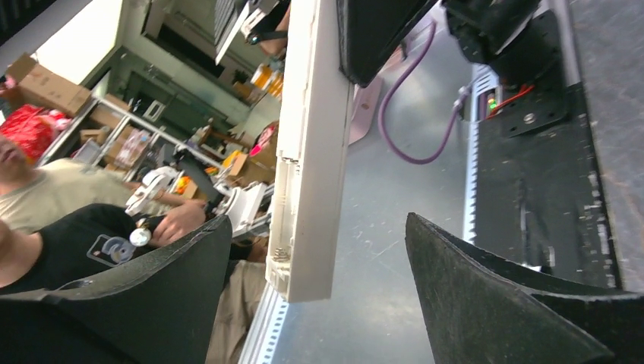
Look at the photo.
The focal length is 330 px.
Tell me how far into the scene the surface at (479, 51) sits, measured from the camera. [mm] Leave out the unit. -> 361
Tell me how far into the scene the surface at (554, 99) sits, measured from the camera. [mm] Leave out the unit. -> 357
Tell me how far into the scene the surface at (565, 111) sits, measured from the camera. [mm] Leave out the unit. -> 342
